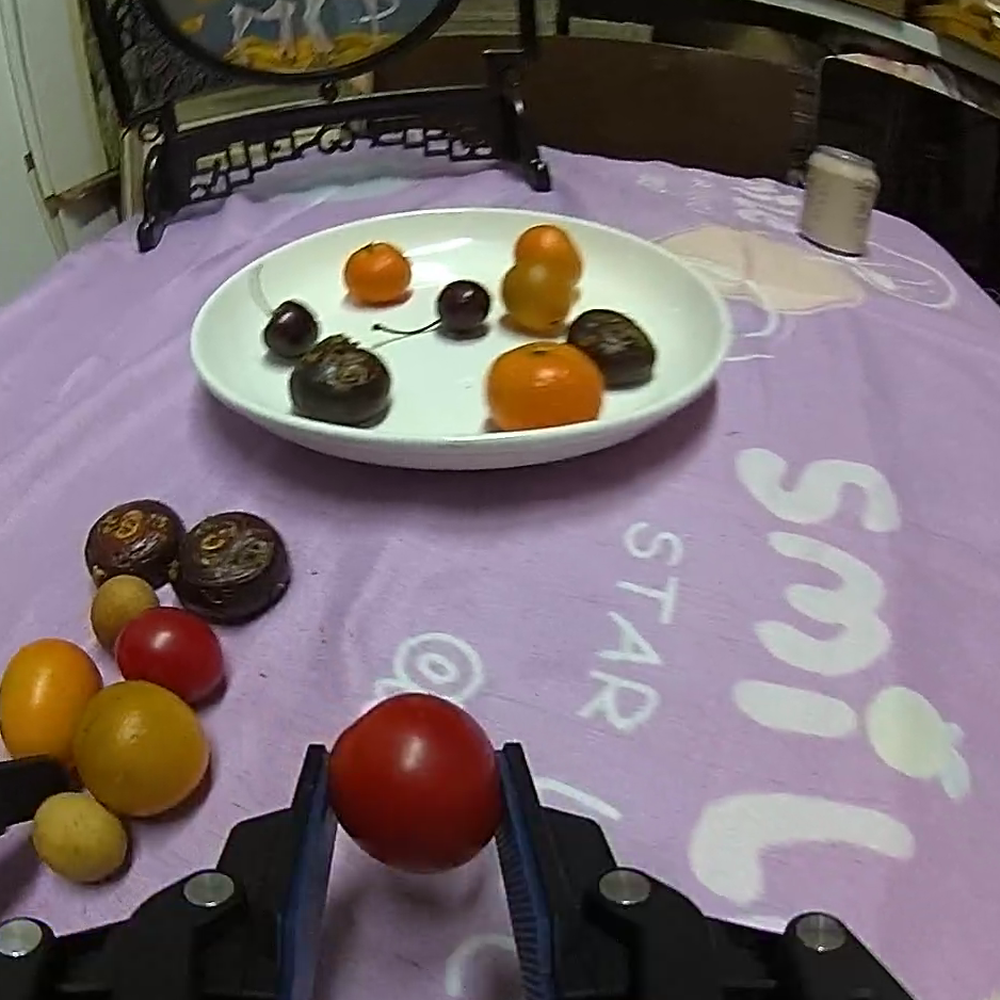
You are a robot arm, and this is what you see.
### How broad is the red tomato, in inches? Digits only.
1.2

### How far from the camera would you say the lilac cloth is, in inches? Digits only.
8.1

